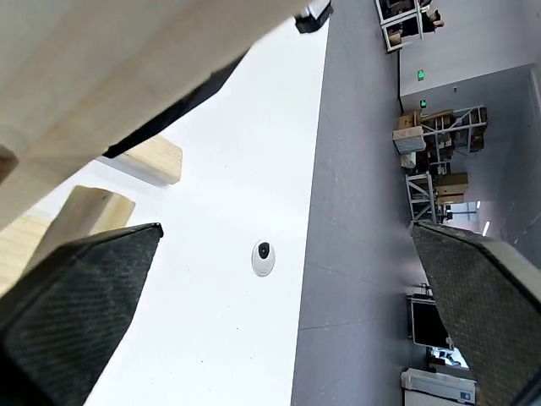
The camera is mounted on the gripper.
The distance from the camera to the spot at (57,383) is 0.05 metres.
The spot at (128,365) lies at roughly 0.24 metres from the camera.
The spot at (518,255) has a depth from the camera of 0.06 metres.
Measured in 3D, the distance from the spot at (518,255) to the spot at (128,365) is 0.29 metres.
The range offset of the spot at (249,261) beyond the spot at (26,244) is 0.22 metres.
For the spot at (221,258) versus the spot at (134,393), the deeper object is the spot at (221,258).
